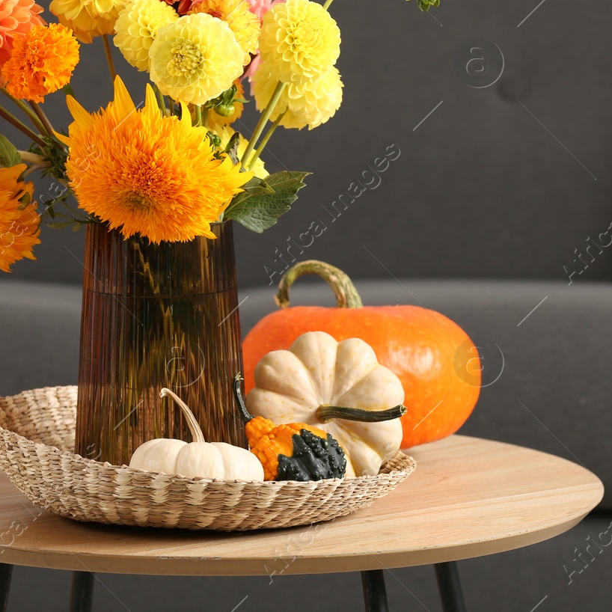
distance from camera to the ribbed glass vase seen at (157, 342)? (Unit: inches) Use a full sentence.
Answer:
The ribbed glass vase seen at (157, 342) lies at roughly 46.8 in from the camera.
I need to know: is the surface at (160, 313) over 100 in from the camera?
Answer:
no
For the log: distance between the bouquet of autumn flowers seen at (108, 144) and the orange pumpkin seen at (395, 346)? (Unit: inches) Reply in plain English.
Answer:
Straight-line distance, the bouquet of autumn flowers seen at (108, 144) to the orange pumpkin seen at (395, 346): 14.5 in.
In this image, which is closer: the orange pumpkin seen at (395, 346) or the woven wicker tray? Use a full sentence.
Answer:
In the comparison between the orange pumpkin seen at (395, 346) and the woven wicker tray, the closer to the camera is the woven wicker tray.
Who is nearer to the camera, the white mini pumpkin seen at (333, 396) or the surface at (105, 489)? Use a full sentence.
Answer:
Of the surface at (105, 489) and the white mini pumpkin seen at (333, 396), the one nearer the lens is the surface at (105, 489).
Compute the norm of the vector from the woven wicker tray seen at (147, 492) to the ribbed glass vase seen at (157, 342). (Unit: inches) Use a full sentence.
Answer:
Taking depth into account, the woven wicker tray seen at (147, 492) and the ribbed glass vase seen at (157, 342) are 5.2 in apart.
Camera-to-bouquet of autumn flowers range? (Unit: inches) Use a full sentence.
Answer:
In this image, the depth of the bouquet of autumn flowers is roughly 44.2 in.
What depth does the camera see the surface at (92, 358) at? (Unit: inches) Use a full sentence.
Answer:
From the lens, the surface at (92, 358) is about 47.5 in away.
